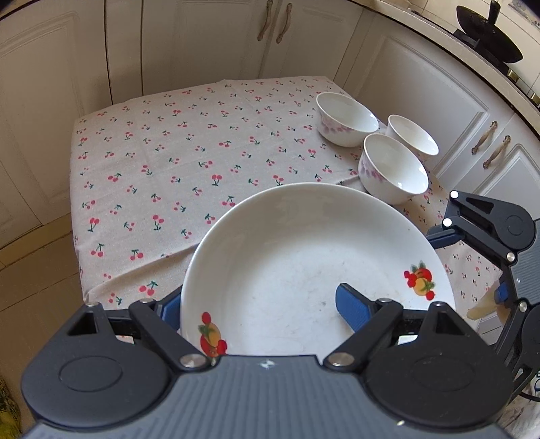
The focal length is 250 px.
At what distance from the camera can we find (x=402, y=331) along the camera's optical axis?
0.086 m

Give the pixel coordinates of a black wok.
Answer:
(489, 34)

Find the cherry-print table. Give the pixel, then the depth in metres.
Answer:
[169,169], 0.280 metres

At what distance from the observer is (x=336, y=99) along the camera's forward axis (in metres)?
0.379

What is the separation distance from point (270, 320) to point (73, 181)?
28.8 centimetres

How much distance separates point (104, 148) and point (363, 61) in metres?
0.920

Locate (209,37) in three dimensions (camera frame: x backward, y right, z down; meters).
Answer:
(-0.510, -0.152, -0.494)

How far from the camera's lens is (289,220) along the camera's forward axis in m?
0.169

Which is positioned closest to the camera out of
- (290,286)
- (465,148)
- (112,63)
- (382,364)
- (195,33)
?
(382,364)

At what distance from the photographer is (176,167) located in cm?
28.4

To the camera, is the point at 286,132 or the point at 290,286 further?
the point at 286,132

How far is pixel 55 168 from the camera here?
1.690 feet

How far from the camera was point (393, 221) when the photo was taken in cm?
17.1

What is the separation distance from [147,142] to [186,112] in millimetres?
89

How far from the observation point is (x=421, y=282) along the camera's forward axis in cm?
15.6

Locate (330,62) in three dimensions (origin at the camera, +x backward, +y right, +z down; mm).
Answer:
(-811, 249, -641)

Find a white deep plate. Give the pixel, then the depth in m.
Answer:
(287, 270), 0.162 m

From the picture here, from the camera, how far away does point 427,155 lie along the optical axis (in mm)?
344

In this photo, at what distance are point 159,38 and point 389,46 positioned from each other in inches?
29.11

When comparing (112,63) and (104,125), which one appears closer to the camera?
(104,125)
